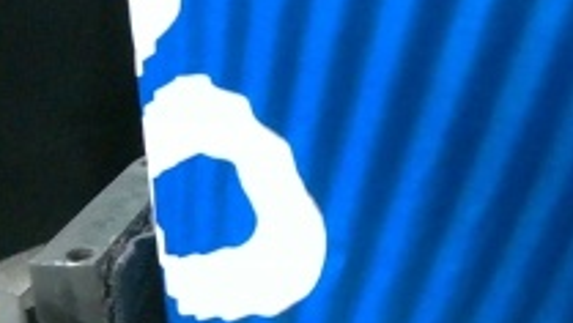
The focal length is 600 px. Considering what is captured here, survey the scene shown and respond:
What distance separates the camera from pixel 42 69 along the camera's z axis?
1.121 metres

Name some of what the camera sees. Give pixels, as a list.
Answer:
- cup (481,151)

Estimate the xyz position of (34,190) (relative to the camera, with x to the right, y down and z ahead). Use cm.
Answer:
(-46.7, 5.3, 119.9)

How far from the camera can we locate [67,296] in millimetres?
69

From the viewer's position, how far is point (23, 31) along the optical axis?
108.0 cm

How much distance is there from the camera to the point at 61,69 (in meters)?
1.138

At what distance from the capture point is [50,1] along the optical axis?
1.086m

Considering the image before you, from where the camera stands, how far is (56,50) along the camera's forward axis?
3.674ft

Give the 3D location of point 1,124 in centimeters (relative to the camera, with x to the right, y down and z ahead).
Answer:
(-49.2, -6.6, 112.0)

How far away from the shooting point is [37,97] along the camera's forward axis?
44.62 inches

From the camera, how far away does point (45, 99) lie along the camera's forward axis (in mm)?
1144

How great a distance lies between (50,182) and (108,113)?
167 mm
